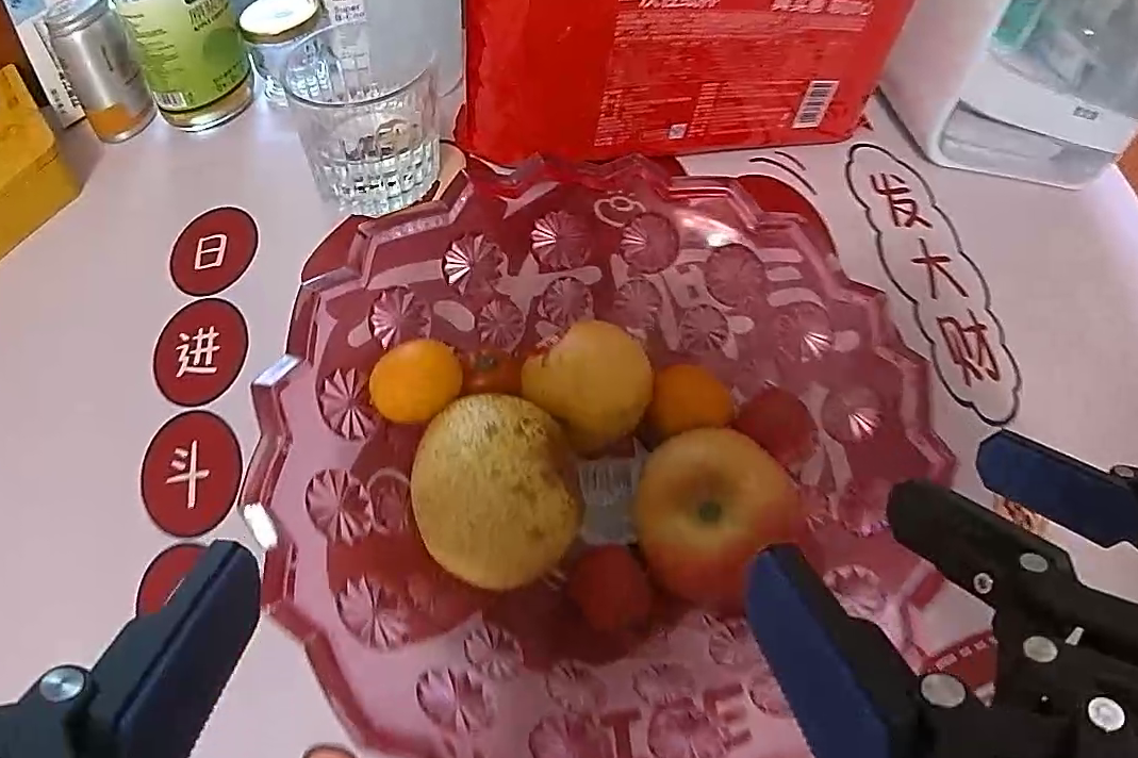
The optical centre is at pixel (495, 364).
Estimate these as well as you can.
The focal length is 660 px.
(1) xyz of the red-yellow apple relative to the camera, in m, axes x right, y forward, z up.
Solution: [0.077, 0.218, -0.049]
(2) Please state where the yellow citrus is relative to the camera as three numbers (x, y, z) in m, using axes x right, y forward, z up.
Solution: [0.036, 0.251, -0.004]
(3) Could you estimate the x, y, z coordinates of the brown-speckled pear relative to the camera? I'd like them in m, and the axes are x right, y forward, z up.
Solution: [0.001, 0.212, -0.039]
